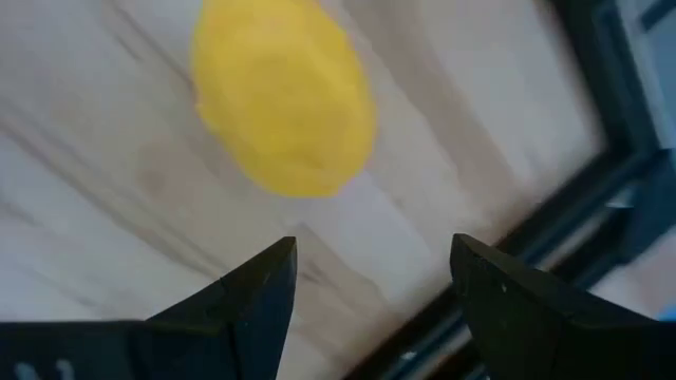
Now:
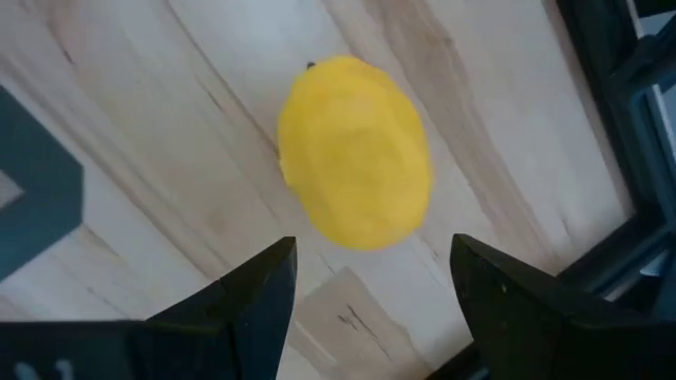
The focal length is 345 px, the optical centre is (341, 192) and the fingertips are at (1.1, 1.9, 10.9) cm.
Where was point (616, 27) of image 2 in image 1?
out of view
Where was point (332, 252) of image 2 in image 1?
[279, 207]
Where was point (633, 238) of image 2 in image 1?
[602, 171]
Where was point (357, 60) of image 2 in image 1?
out of view
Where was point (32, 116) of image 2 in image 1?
out of view
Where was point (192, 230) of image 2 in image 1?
[123, 194]
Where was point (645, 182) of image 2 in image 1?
[614, 111]
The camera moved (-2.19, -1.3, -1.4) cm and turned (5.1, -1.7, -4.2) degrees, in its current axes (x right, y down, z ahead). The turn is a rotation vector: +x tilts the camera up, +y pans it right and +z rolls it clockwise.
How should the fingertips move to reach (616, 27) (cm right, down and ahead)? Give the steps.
Match in image 1: out of view, so can't triangulate
Depth by eye ≈ 19.0 cm
Right of the camera ≈ 15.4 cm
Down from the camera ≈ -9.2 cm
Offset = (right, down, depth) - fingertips = (15.4, -9.2, 19.0) - (1.1, 1.9, 10.9) = (14.3, -11.1, 8.1) cm
Between the fingers? no
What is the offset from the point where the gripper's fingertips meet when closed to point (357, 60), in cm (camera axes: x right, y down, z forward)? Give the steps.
Match in image 1: out of view, so can't triangulate
Depth by eye ≈ 16.4 cm
Right of the camera = (x - centre x) · depth / focal length = (357 - 341) · 16.4 / 345 = 0.8 cm
Down from the camera = (y - centre y) · depth / focal length = (60 - 192) · 16.4 / 345 = -6.3 cm
Offset = (right, down, depth) - fingertips = (0.8, -6.3, 16.4) - (1.1, 1.9, 10.9) = (-0.3, -8.2, 5.5) cm
Between the fingers? no
